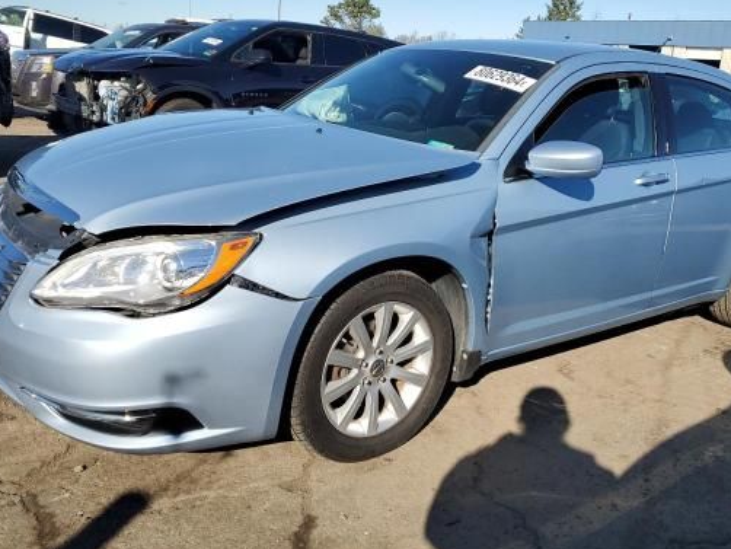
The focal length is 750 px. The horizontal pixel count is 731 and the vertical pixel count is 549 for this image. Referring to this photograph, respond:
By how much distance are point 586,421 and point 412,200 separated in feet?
4.52

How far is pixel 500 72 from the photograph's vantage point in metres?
3.43

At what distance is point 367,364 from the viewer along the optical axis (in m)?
2.73

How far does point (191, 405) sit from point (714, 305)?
3433mm

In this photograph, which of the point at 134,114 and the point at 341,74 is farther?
the point at 134,114

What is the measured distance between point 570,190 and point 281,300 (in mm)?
1436

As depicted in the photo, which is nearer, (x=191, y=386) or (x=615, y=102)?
(x=191, y=386)

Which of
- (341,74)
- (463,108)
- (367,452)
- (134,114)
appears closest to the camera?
(367,452)

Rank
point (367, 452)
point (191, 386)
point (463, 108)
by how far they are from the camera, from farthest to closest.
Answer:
point (463, 108) → point (367, 452) → point (191, 386)

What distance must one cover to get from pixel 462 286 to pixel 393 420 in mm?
582

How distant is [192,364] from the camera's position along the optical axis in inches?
90.9

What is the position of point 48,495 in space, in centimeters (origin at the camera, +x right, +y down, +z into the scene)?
(-106, 74, 254)

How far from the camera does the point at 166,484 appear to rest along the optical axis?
2.65m

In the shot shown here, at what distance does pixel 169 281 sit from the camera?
7.57ft

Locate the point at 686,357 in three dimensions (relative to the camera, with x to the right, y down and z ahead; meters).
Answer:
(1.80, 0.47, 4.15)

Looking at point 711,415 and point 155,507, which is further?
point 711,415

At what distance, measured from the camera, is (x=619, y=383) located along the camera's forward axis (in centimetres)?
373

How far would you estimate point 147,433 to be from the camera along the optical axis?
2.40 metres

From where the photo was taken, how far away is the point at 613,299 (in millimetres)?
3528

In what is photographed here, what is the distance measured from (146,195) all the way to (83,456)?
3.35 feet

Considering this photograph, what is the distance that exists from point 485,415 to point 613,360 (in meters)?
1.09

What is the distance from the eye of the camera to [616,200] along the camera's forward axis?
10.9 ft

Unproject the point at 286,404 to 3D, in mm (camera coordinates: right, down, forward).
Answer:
(-275, 450, 2613)
